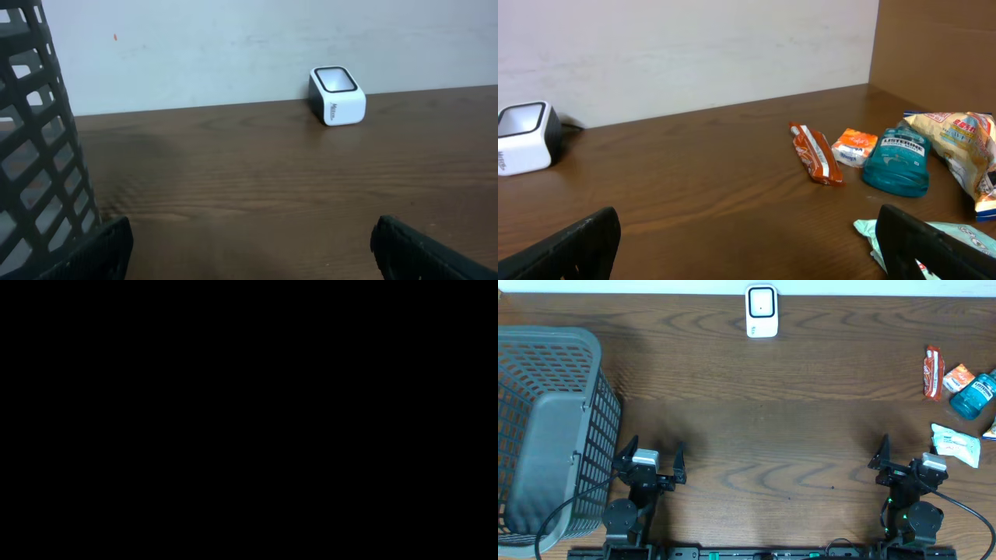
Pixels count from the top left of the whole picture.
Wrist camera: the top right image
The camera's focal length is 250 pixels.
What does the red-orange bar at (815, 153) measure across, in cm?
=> Just about 5.0 centimetres.
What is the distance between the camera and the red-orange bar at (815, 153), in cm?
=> It's 39.7 centimetres away.
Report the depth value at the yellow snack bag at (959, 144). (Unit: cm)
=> 35.6 centimetres from the camera.
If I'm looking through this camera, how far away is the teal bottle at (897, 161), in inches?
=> About 13.4 inches from the camera.
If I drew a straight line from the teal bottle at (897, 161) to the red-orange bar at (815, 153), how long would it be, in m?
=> About 0.111 metres.
